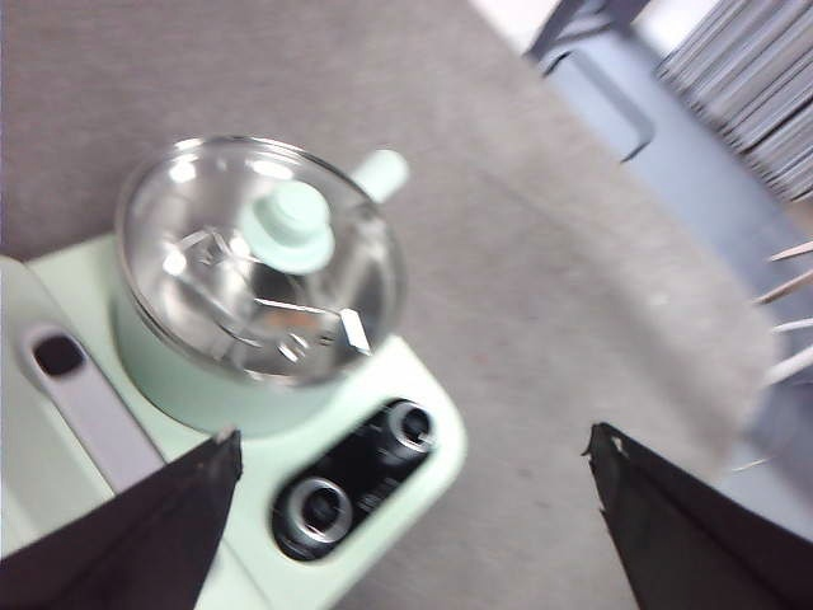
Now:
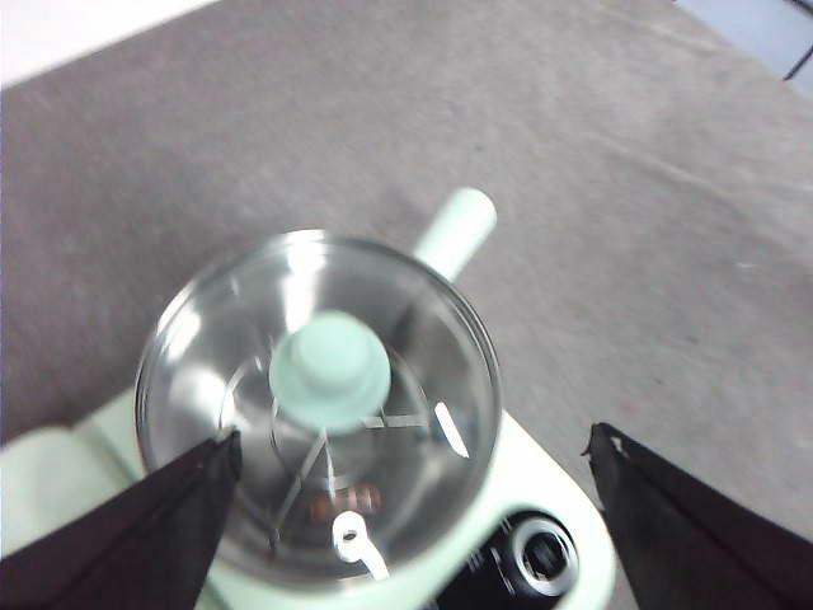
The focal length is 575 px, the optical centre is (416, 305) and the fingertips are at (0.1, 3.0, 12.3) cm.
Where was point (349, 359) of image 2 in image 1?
[311, 216]
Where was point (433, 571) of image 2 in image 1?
[326, 432]
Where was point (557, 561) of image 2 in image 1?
[424, 428]
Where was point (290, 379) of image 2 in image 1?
[257, 226]
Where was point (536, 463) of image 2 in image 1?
[413, 369]
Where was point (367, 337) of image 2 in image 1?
[325, 208]
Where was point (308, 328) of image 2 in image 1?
[286, 186]
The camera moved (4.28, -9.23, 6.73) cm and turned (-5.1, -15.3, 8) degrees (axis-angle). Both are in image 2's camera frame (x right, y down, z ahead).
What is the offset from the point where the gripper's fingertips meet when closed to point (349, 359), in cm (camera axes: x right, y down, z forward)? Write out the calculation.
Match in image 1: (311, 216)
Lens distortion: small
Without the rotation = (311, 216) rotated by (5.1, 15.3, -8) degrees = (450, 169)
Shift in y = 169 - 359 = -190 px
Pixels from centre = 169 - 305 = -136 px
Depth = (focal length * move down - pixels from centre * move ahead) / shift = (575 * (-9.23) - (-136) * 6.73) / (-190) = (-5307.25 - (-915.28)) / (-190) = -4391.97 / (-190) = 23.1 cm
Right of the camera = (x - centre x) * depth / focal length = (349 - 416) * 23.1 / 575 = -2.7 cm
Down from the camera = (y - centre y) * depth / focal length = (359 - 305) * 23.1 / 575 = 2.2 cm
Offset = (right, down, depth) - fingertips = (-2.7, 2.2, 23.1) - (0.1, 3.0, 12.3) = (-2.8, -0.8, 10.8) cm
Would closing now pinch that exact spot? no
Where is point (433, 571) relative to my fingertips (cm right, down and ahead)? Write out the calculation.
Match in image 1: (326, 432)
Lens distortion: small
Without the rotation = (326, 432) rotated by (5.1, 15.3, -8) degrees = (495, 379)
Shift in y = 379 - 571 = -192 px
Pixels from centre = 379 - 305 = 74 px
Depth = (focal length * move down - pixels from centre * move ahead) / shift = (575 * (-9.23) - 74 * 6.73) / (-192) = (-5307.25 - 498.02) / (-192) = -5805.27 / (-192) = 30.2 cm
Right of the camera = (x - centre x) * depth / focal length = (433 - 416) * 30.2 / 575 = 0.9 cm
Down from the camera = (y - centre y) * depth / focal length = (571 - 305) * 30.2 / 575 = 14.0 cm
Offset = (right, down, depth) - fingertips = (0.9, 14.0, 30.2) - (0.1, 3.0, 12.3) = (0.8, 11.0, 17.9) cm
Would closing now pinch that exact spot? no
